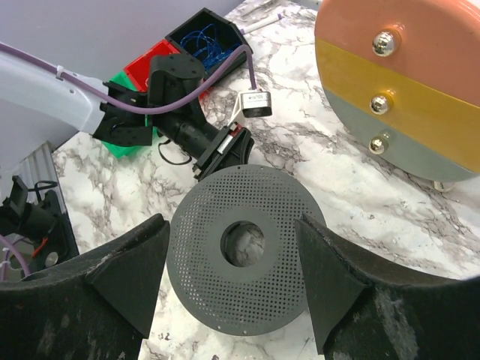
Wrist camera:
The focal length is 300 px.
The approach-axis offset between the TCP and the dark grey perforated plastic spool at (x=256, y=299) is 1.0 in.
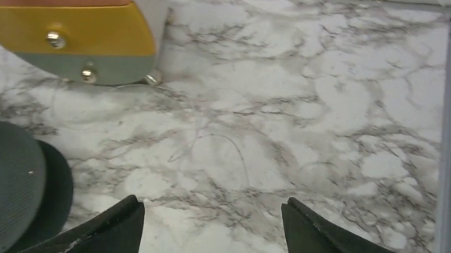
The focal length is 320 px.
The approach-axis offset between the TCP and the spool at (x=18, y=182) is 6.4 in.
